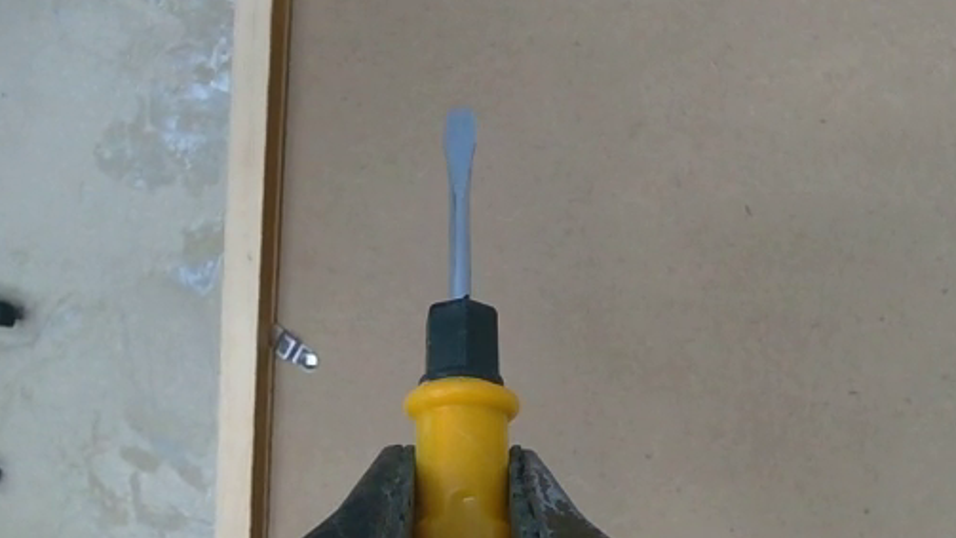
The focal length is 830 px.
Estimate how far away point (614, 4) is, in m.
0.238
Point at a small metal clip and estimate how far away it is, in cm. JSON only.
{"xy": [291, 350], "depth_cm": 29.4}
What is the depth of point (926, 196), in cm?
21.7
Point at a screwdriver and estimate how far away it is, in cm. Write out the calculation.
Pixel: (458, 403)
Edges: (417, 438), (506, 438)
Size in pixels = 506 - 417 = 89 px
True size ≈ 1.4 cm
Distance = focal length · true size / size in pixels = 830 · 1.4 / 89 = 13.1 cm
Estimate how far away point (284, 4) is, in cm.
27.2
